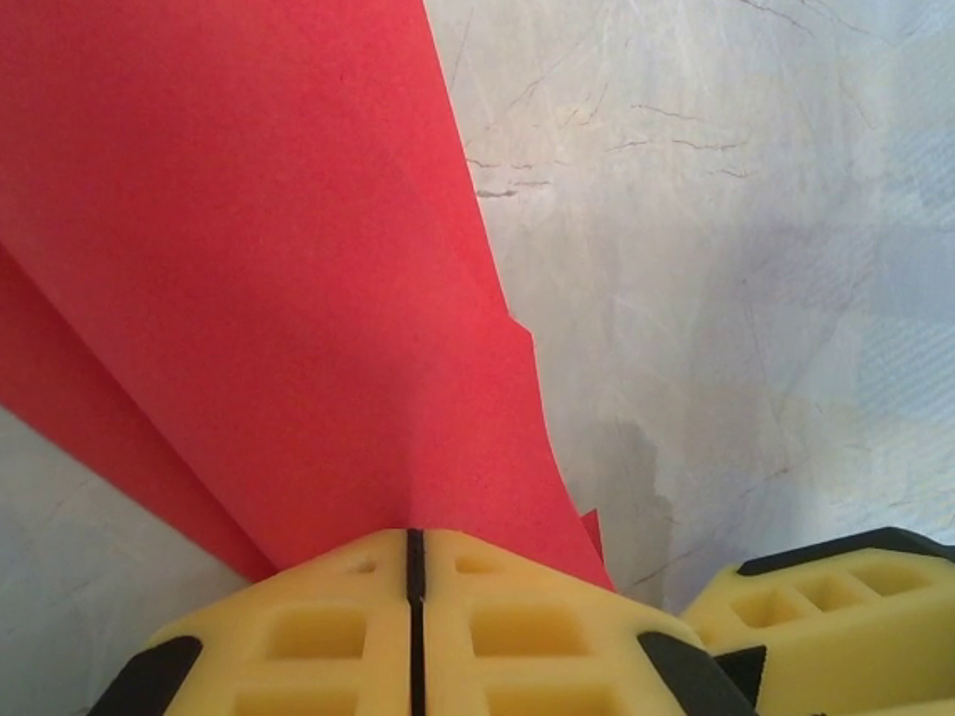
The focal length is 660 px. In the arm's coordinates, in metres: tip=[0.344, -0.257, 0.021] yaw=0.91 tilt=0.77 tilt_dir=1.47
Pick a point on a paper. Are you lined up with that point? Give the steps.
Paper: pixel (303, 248)
Spot straight below the gripper: (415, 565)
Gap right in the image ≈ -0.018 m
Gap up in the image ≈ 0.044 m
Image right, in the arm's axes = (cos(yaw), sin(yaw)) = (cos(0.91), sin(0.91)) = (0.614, 0.790)
Image up, in the arm's axes = (-sin(yaw), cos(yaw)) = (-0.790, 0.614)
Move = gap right × image right + gap up × image up = -0.018 × (0.614, 0.790) + 0.044 × (-0.790, 0.614) = (-0.046, 0.013) m
Goal = tip + move = (0.344, -0.257) + (-0.046, 0.013) = (0.298, -0.244) m
Length of the move = √((-0.046)² + 0.013²) = 0.048 m
Lined up (within 0.02 m)? 0.048 ≥ 0.02, so no
